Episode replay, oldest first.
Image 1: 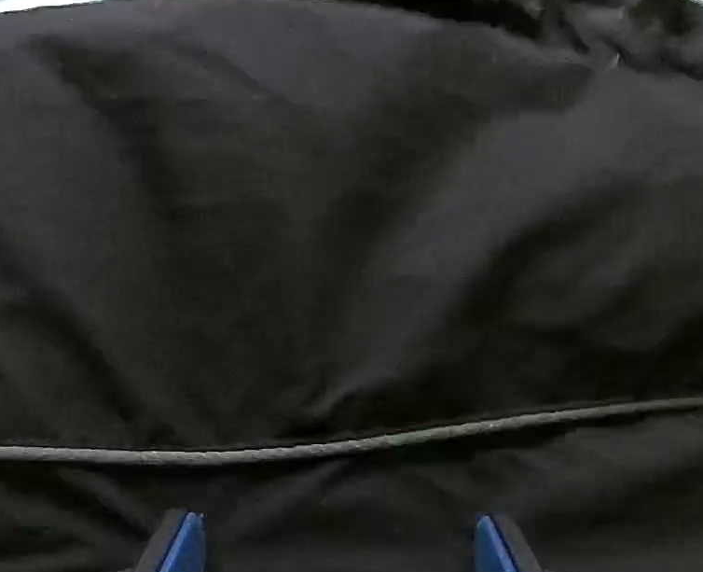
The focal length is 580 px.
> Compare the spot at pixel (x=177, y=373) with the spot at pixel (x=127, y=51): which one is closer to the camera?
the spot at pixel (x=177, y=373)
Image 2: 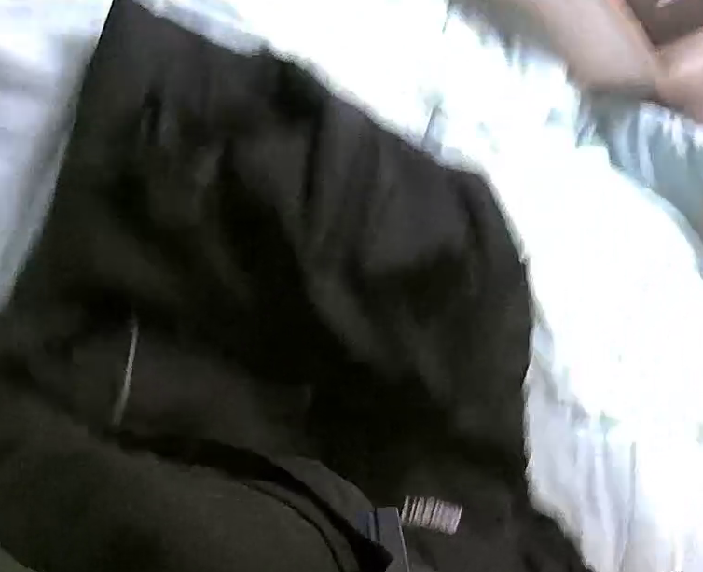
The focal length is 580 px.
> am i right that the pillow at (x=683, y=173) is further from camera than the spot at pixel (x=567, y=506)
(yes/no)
yes
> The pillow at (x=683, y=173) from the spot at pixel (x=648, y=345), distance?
37.6cm
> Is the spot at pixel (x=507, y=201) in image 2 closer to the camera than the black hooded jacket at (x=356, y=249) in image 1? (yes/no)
no
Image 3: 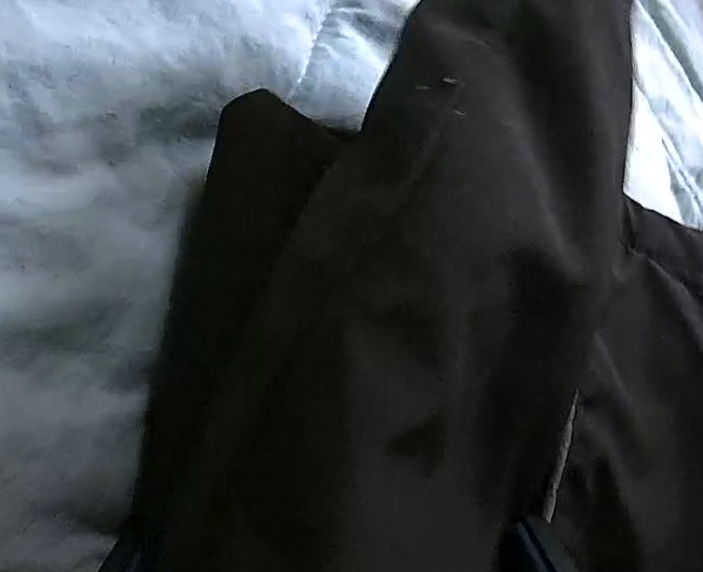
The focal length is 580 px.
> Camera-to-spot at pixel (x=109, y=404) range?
7.8cm
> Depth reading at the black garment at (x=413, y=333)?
8.9cm
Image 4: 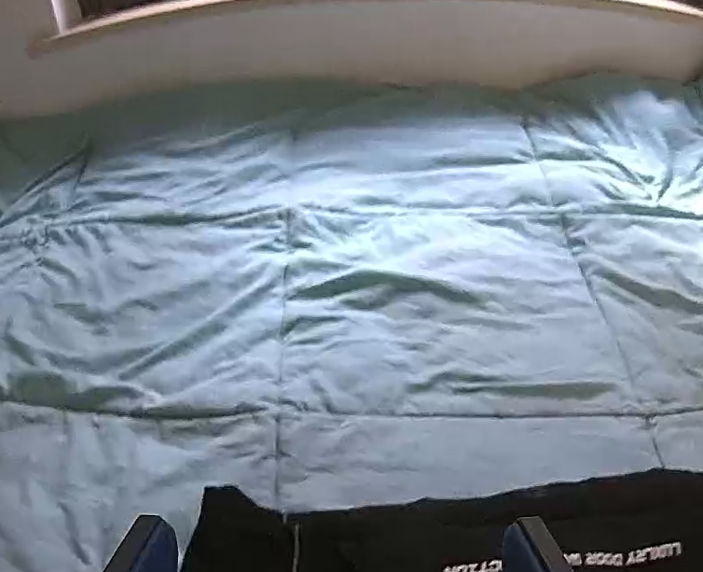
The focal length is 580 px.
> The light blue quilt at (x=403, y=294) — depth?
61.8cm
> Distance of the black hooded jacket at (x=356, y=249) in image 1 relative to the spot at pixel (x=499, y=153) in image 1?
4.7cm
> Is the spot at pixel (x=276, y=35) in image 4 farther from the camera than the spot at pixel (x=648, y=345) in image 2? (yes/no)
yes
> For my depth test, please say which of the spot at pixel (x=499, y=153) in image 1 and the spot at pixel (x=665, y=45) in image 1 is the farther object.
the spot at pixel (x=665, y=45) in image 1
